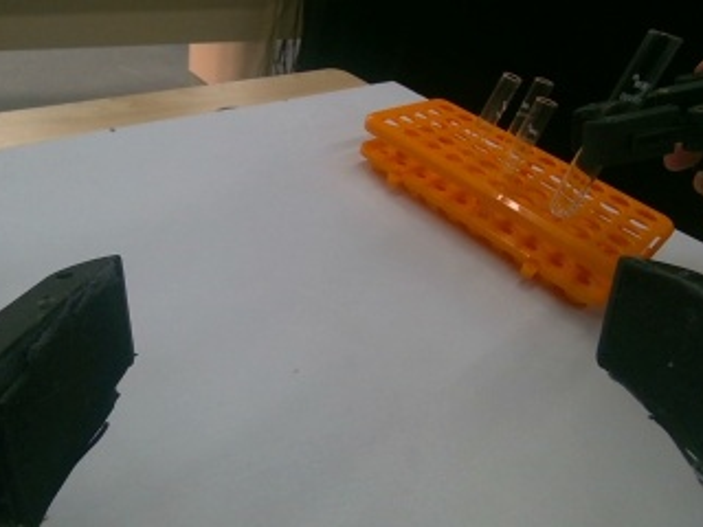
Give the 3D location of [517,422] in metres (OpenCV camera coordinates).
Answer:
(0.091, 0.088, 0.272)

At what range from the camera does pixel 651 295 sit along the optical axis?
85 mm

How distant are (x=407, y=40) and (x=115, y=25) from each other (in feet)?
2.99

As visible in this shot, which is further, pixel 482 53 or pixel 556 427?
pixel 482 53

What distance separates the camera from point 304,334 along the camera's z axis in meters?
0.28

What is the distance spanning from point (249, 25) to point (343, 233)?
5.505 ft

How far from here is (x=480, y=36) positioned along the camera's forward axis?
1193 mm

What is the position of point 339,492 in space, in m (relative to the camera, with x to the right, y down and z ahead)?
(-0.006, 0.104, 0.215)

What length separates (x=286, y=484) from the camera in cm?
21.1

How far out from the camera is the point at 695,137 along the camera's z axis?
237mm

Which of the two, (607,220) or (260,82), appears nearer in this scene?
(607,220)

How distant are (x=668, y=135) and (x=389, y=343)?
177mm

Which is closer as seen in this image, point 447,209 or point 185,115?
point 447,209

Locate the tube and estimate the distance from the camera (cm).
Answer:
(644, 66), 24.4 cm

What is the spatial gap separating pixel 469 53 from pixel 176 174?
42.00 inches

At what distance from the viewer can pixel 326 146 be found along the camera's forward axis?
471 millimetres

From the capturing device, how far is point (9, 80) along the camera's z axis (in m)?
1.79

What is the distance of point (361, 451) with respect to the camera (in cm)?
23.3
